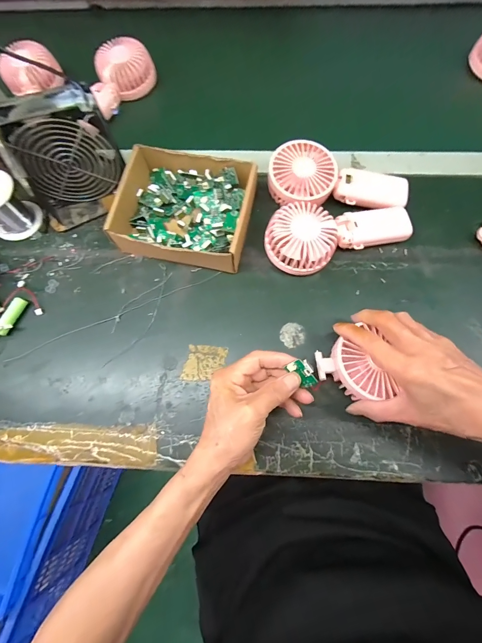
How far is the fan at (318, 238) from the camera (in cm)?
38.3
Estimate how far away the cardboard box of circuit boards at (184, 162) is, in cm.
39.3
